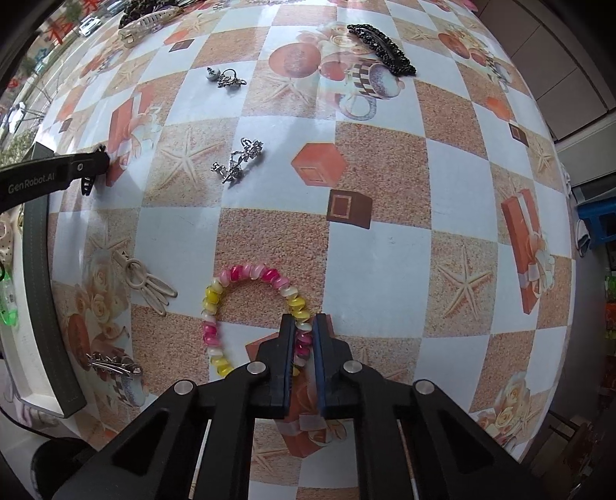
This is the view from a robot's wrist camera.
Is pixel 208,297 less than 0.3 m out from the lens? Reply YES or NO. YES
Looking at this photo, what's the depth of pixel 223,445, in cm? approx. 4.2 cm
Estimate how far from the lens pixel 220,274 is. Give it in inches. approx. 5.0 in
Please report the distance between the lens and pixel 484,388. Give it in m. approx. 0.122 m
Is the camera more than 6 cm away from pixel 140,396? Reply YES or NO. YES
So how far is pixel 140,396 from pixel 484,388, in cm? approx. 26.3 cm
